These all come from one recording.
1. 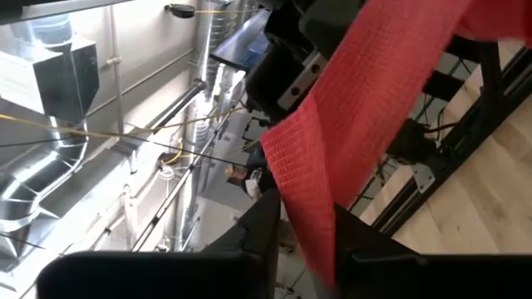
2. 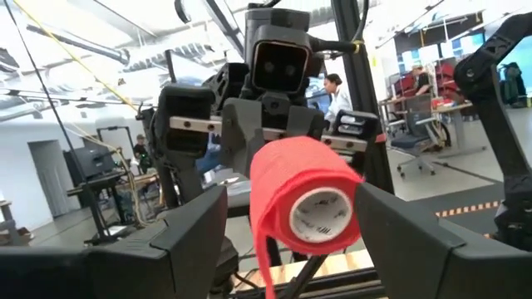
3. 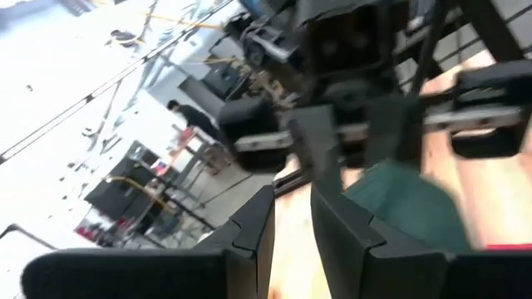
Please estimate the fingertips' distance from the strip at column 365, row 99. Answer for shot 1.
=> 1.9 inches
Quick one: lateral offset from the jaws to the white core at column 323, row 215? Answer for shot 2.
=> Right 0.6 inches
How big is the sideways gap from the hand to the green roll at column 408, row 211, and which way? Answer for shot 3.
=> Right 1.5 inches
